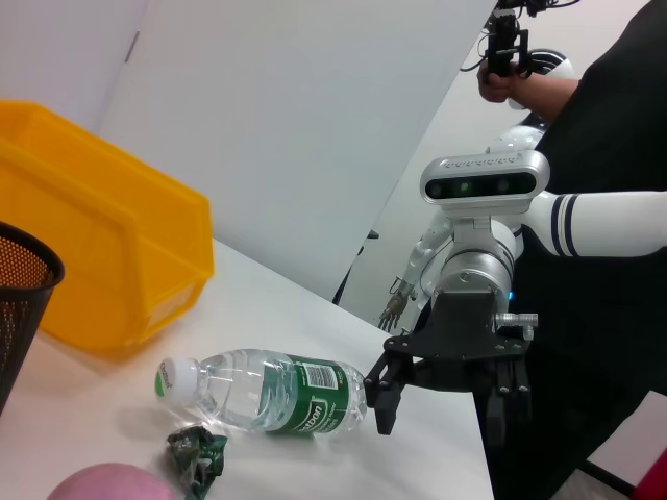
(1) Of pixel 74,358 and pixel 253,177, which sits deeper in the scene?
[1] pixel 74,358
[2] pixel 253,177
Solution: 2
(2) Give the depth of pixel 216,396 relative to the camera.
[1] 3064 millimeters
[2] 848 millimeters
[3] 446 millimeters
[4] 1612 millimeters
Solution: 3
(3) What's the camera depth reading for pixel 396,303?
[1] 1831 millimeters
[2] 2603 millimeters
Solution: 2
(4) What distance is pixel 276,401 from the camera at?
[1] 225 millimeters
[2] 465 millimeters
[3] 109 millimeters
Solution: 2
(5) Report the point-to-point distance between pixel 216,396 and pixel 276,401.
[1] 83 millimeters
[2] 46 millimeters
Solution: 2
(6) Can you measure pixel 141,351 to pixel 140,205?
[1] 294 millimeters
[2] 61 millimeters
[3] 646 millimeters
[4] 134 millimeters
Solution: 4
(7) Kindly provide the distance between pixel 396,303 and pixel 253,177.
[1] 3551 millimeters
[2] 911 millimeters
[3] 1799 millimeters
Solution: 3
